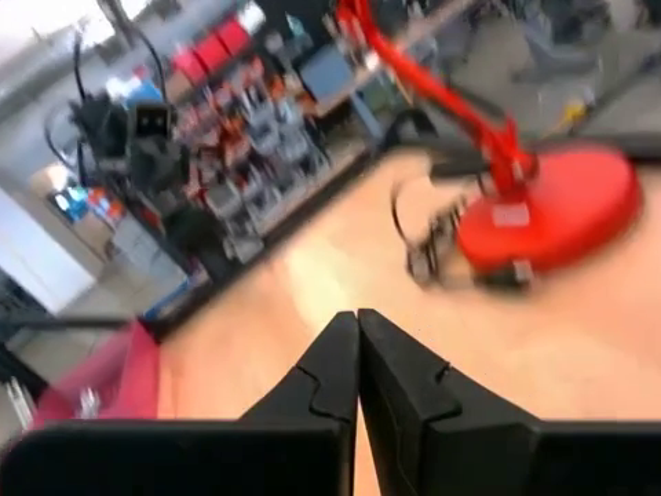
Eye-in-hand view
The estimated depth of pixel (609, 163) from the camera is 36.3cm.
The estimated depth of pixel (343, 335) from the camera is 8.7cm.
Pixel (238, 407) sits 45.6cm from the camera.
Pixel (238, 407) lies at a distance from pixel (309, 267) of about 22.8cm.
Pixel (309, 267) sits 62.6cm from the camera.
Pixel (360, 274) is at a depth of 52.0cm.
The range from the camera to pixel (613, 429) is 3.5cm.
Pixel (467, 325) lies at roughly 35.3cm from the camera.
